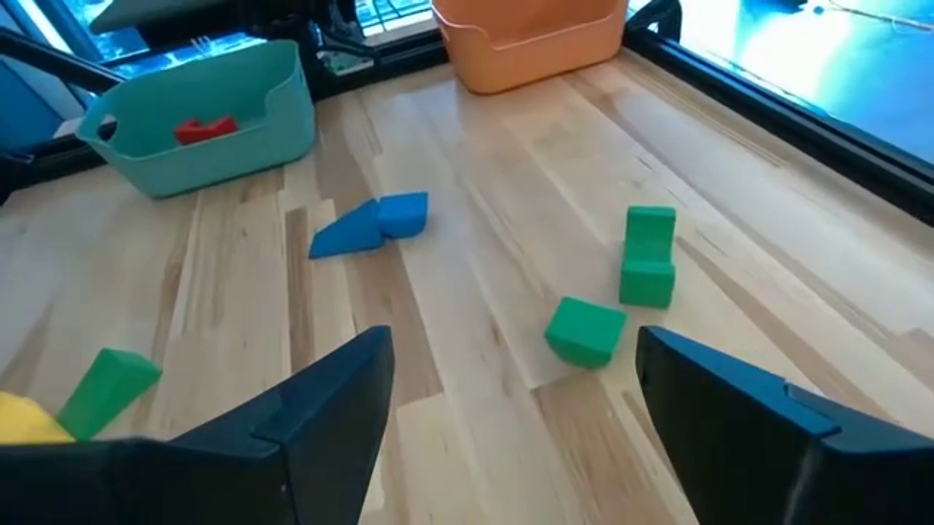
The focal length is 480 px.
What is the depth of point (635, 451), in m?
0.229
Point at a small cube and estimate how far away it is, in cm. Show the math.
Location: (647, 279)
Endpoints: (620, 280), (673, 286)
Size in the image = √((673 − 620)² + (286 − 280)²) = 53 px
Actual size ≈ 3.0 cm
Depth = focal length × actual size / size in the image = 480 × 3.0 / 53 = 27.2 cm
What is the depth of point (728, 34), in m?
2.463
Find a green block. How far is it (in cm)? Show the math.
Location: (121, 374)
Endpoints: (86, 373), (123, 409)
Size in the image = √((123 − 86)² + (409 − 373)²) = 52 px
Actual size ≈ 3.3 cm
Depth = focal length × actual size / size in the image = 480 × 3.3 / 52 = 30.5 cm
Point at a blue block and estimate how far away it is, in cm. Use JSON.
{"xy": [352, 234], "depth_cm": 36.3}
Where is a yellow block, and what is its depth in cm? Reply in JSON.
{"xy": [26, 423], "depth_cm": 26.4}
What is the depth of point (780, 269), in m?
0.291
